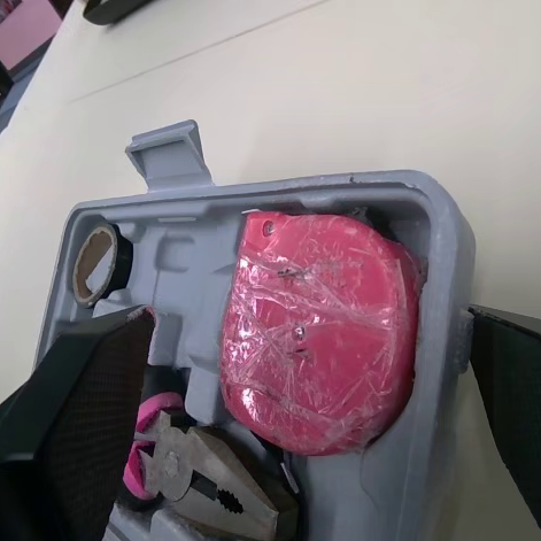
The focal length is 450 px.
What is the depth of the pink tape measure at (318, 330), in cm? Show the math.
Actual size ≈ 5.8 cm
Edges: (310, 455), (327, 215)
Size in pixels = √((327 − 310)² + (455 − 215)²) = 241 px
Depth = focal length × actual size ÷ size in pixels = 450 × 5.8 ÷ 241 = 10.8 cm
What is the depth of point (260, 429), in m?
0.115
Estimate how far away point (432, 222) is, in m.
0.095
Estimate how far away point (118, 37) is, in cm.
46.5
